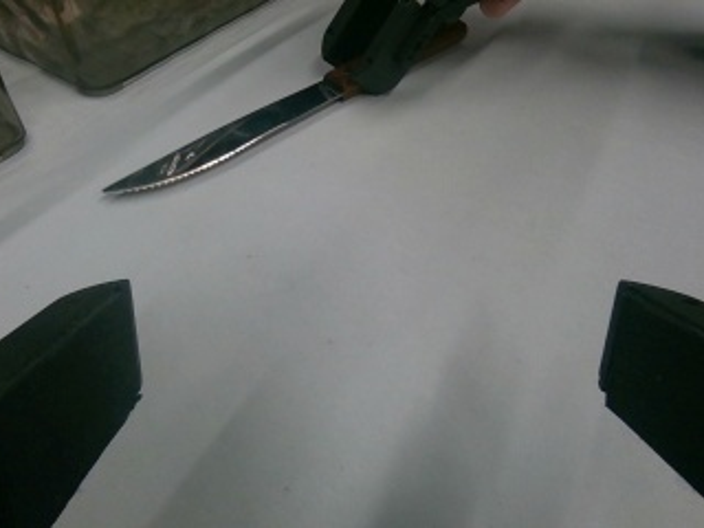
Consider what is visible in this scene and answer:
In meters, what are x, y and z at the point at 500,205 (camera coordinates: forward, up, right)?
(0.191, 0.023, 0.058)

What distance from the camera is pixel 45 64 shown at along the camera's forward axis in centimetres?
19.6

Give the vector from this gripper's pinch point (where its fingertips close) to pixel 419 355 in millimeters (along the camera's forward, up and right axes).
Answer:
(31, -20, 17)

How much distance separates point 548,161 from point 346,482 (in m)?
0.162

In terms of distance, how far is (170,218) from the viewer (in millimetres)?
163

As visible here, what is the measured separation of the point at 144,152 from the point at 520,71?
0.643ft

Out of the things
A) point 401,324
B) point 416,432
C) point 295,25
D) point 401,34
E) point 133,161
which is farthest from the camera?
point 295,25

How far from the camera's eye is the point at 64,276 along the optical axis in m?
0.142

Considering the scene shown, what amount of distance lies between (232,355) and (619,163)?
18.9cm

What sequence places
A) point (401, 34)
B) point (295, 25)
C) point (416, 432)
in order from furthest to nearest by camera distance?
point (295, 25), point (401, 34), point (416, 432)

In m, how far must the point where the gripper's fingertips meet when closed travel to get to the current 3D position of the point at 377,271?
0.048

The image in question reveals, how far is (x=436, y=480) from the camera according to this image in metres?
0.123

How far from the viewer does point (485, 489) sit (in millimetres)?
124

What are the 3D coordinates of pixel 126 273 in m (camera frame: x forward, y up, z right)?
(0.147, -0.003, -0.071)

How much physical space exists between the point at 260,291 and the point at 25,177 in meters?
0.098

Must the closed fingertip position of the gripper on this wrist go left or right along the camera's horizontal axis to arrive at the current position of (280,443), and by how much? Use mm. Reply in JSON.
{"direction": "left", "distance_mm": 22}

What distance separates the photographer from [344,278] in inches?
6.22

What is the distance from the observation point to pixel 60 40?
180mm

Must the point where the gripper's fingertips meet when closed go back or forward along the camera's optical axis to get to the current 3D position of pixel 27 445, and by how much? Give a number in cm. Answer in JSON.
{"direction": "back", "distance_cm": 5.7}

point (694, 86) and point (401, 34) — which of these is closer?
point (401, 34)

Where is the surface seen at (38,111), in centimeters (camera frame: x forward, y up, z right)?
(18.6, 6.2, -12.8)

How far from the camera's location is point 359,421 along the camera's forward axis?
13.0cm

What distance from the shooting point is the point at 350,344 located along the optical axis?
14.4cm

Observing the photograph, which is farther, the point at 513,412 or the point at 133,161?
the point at 133,161

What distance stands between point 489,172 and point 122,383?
0.549ft

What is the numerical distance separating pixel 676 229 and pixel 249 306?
171 millimetres

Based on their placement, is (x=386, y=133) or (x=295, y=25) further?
(x=295, y=25)
